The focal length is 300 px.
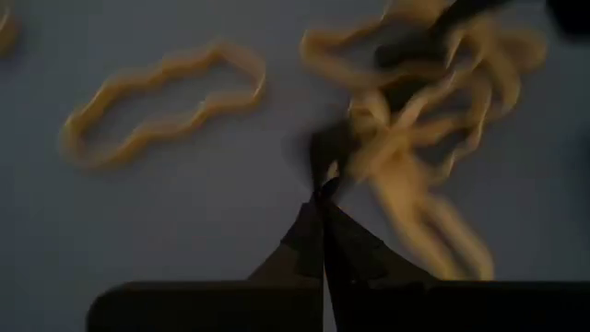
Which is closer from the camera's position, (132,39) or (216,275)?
(216,275)

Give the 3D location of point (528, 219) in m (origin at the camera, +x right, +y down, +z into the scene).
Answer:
(0.179, 0.040, 0.228)

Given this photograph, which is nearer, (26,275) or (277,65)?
(26,275)

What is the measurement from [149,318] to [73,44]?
289 mm

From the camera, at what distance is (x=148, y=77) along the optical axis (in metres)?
0.234

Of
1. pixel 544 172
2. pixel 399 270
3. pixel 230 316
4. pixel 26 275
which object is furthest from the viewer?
pixel 544 172

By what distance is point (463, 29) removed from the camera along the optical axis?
0.903ft

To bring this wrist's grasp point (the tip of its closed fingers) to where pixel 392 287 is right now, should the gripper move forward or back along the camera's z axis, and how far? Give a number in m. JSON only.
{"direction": "back", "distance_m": 0.059}

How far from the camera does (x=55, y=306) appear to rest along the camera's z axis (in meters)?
0.176

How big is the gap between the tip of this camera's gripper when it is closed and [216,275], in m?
0.114

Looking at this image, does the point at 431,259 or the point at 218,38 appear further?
the point at 218,38

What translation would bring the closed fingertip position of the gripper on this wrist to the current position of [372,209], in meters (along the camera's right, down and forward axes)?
(0.045, 0.011, 0.108)

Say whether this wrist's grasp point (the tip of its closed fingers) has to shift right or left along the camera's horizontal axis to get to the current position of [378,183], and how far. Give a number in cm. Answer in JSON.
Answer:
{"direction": "right", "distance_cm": 4.9}

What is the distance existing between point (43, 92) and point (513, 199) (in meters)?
0.371

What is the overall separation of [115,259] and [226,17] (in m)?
0.216

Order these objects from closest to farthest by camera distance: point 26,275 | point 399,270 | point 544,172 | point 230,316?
1. point 230,316
2. point 399,270
3. point 26,275
4. point 544,172

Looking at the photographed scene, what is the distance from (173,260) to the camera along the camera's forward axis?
0.630ft

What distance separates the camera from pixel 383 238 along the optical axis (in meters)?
0.211

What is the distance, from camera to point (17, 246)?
0.185 meters

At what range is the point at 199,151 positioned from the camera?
220mm

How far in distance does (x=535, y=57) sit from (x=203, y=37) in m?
0.302

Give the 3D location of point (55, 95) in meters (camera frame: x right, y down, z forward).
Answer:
(-0.183, -0.055, 0.224)

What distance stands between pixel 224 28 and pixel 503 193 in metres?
0.271

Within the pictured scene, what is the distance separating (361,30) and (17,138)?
11.21 inches

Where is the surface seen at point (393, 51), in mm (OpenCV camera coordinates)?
(81, -99, 252)

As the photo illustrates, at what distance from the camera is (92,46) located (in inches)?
9.55

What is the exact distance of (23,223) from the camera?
19.0 cm
